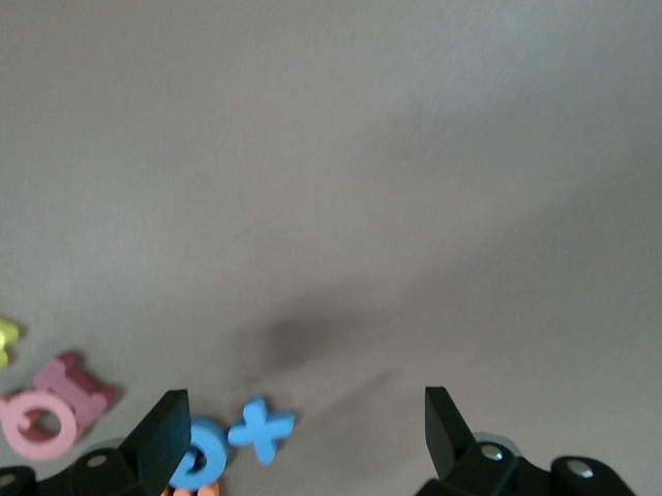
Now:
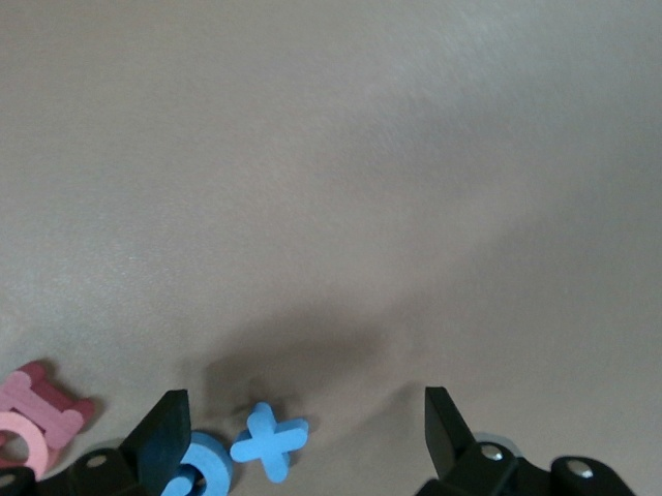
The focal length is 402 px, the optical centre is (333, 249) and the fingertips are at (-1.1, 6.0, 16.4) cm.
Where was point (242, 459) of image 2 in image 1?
[237, 444]
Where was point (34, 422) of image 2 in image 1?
[66, 401]
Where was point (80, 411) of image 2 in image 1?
[103, 395]
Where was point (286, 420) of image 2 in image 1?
[276, 411]
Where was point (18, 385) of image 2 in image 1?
[54, 370]
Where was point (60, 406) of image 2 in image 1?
[88, 389]
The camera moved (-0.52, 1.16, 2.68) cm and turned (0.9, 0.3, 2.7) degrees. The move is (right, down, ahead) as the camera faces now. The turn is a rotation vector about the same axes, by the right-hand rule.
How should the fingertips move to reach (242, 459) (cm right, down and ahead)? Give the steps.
Same point in image 1: (237, 444)
Lens distortion: small
With the camera's turn undone = (237, 444) rotated by (-0.9, -0.3, -2.7) degrees = (244, 457)
Shift in x = 244 - 242 = 2 px, too small to triangulate
Estimated depth ~ 15.1 cm
Right of the camera = (x - centre x) * depth / focal length = (242 - 333) * 15.1 / 402 = -3.4 cm
Down from the camera = (y - centre y) * depth / focal length = (459 - 249) * 15.1 / 402 = 7.9 cm
Offset = (right, down, depth) - fingertips = (-3.4, 7.9, 15.1) - (-1.1, 6.0, 16.4) = (-2.3, 1.9, -1.3) cm
Would closing now pinch that exact spot? no
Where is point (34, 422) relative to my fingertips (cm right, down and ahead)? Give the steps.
Same point in image 1: (66, 401)
Lens distortion: small
With the camera's turn undone = (66, 401) rotated by (-0.9, -0.3, -2.7) degrees = (69, 421)
Shift in x = 69 - 34 = 35 px
Pixels from centre = 69 - 333 = -264 px
Depth = (focal length * move right - pixels from centre * move ahead) / shift = (402 * (-0.52) - (-264) * 2.68) / 35 = (-209.04 - (-707.52)) / 35 = 498.48 / 35 = 14.2 cm
Right of the camera ~ -10.7 cm
Down from the camera ~ 6.2 cm
Offset = (right, down, depth) - fingertips = (-10.7, 6.2, 14.2) - (-1.1, 6.0, 16.4) = (-9.6, 0.2, -2.2) cm
Would closing now pinch that exact spot? no
